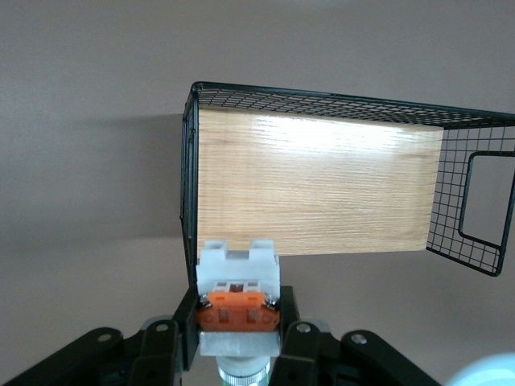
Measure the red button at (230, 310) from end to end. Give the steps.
Physical span ≈ 3.6 cm
Edges: (197, 310), (278, 312)
Apparent span = sqrt((278 - 197)^2 + (312 - 310)^2) = 81 px
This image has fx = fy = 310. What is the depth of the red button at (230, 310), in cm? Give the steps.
Distance from the camera = focal length * physical span / apparent span = 310 * 3.6 / 81 = 13.8 cm
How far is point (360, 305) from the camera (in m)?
0.57
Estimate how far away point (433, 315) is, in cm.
62.1
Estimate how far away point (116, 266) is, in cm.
45.5
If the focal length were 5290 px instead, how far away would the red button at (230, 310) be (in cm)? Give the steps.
Distance from the camera = focal length * physical span / apparent span = 5290 * 3.6 / 81 = 235.1 cm
